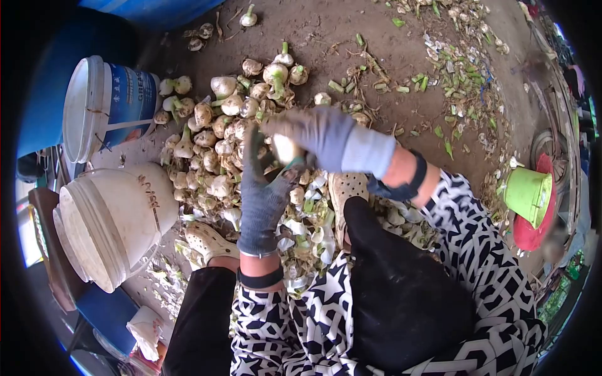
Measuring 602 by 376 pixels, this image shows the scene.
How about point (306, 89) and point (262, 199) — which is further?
point (306, 89)

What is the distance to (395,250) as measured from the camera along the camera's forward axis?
22.5cm

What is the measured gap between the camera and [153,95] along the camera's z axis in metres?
0.384

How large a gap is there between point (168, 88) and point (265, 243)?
1.753ft

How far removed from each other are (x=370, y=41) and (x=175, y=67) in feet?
2.004

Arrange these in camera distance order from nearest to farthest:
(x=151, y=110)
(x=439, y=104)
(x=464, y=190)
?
(x=464, y=190), (x=151, y=110), (x=439, y=104)

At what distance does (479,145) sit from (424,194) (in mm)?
583

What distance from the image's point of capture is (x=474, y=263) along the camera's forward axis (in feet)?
0.491

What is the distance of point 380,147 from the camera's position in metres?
0.243

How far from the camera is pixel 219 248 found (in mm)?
508

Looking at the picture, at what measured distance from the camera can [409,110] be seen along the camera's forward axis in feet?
1.615

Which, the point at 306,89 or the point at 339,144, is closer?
the point at 339,144

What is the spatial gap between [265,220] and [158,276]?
81.4 centimetres

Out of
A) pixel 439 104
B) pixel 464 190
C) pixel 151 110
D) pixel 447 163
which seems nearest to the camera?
pixel 464 190

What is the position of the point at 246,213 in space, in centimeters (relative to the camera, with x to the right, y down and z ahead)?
(-8.8, 3.9, 25.4)

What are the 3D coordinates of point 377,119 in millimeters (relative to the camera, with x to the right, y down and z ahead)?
(190, -183, 498)

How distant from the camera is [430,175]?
0.242 meters

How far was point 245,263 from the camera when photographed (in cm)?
25.7

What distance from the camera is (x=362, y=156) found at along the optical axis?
24.7 centimetres

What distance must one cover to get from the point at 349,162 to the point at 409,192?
0.099 metres

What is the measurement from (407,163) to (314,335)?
0.793 feet

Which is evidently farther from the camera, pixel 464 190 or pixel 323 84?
pixel 323 84

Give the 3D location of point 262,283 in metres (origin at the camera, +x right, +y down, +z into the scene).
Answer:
(-0.070, 0.146, 0.254)
